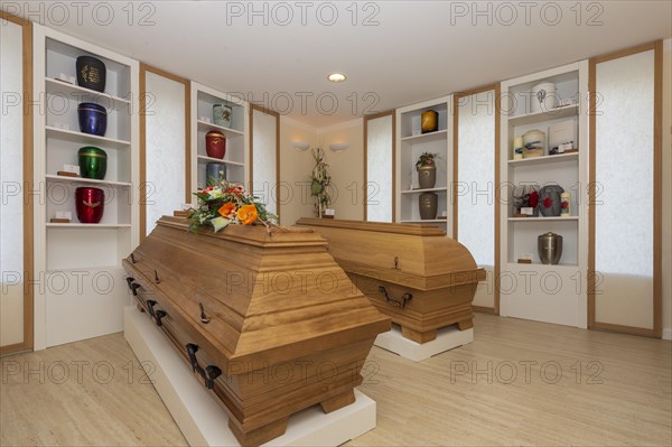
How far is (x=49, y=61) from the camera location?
2900 millimetres

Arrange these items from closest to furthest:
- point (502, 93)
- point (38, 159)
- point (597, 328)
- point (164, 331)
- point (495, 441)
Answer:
point (495, 441) < point (164, 331) < point (38, 159) < point (597, 328) < point (502, 93)

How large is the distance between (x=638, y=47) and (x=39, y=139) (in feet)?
16.1

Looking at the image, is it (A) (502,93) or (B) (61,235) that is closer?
(B) (61,235)

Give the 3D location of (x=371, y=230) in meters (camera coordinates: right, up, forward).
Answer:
(0.29, -0.05, 2.78)

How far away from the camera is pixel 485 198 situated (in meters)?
3.78

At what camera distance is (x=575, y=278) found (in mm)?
3180

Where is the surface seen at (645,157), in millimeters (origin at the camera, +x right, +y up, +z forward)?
(2619, 559, 2900)

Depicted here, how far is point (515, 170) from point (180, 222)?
3459mm

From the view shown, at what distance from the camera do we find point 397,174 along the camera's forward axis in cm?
456

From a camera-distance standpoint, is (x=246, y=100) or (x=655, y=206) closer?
(x=655, y=206)

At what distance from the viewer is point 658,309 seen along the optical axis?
2.80m

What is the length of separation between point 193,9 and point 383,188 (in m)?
3.07

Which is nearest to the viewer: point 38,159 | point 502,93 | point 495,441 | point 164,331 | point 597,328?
point 495,441

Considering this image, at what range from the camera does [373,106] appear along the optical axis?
454cm

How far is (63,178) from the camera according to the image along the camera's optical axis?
271 cm

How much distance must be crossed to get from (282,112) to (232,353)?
4.17 m

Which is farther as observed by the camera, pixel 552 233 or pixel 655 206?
pixel 552 233

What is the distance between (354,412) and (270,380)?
1.51ft

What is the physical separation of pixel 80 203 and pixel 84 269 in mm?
552

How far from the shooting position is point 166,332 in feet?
6.70

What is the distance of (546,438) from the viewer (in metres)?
1.45

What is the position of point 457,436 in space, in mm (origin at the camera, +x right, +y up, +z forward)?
(520, -910, 1467)
